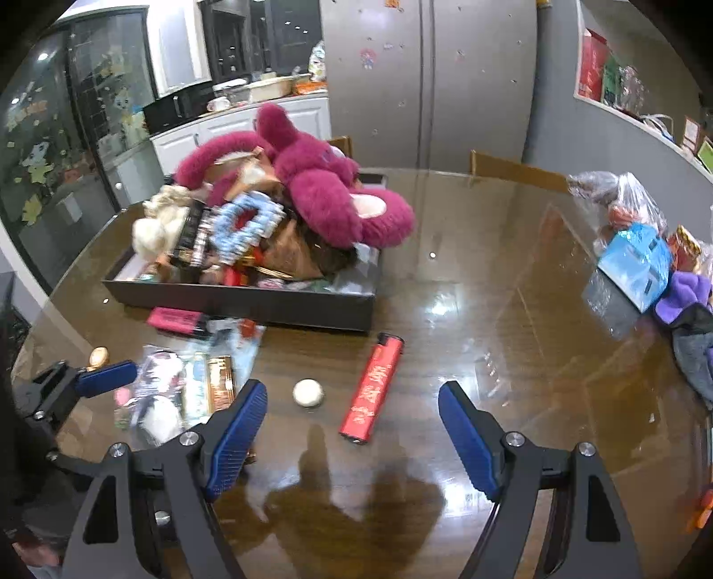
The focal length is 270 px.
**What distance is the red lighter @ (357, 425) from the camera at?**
15.4 centimetres

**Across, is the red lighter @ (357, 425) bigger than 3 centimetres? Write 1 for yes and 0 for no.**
0

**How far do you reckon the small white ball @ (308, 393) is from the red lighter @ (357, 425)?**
4.1 centimetres

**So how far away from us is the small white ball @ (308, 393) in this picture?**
17.4 centimetres

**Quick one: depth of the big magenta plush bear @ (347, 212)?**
17.7 centimetres

